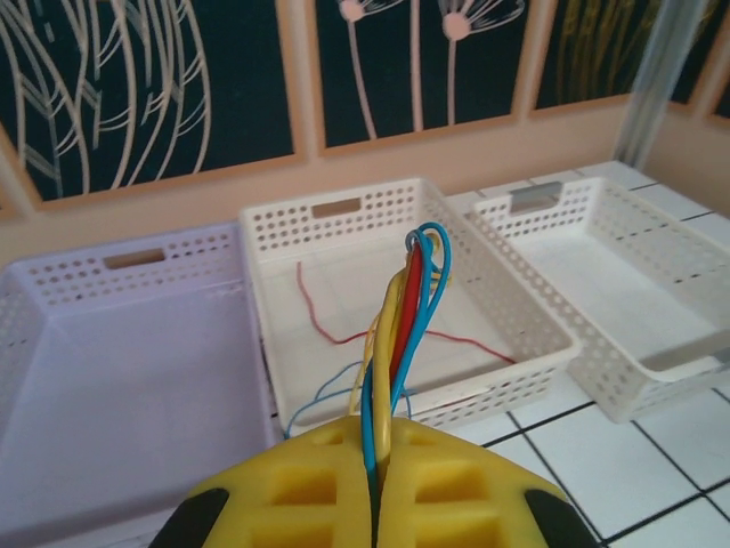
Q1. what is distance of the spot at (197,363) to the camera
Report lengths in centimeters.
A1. 47 centimeters.

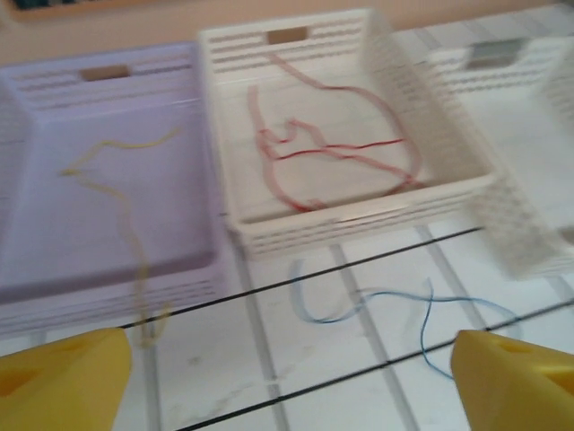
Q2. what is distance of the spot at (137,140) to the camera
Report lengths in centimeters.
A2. 47 centimeters.

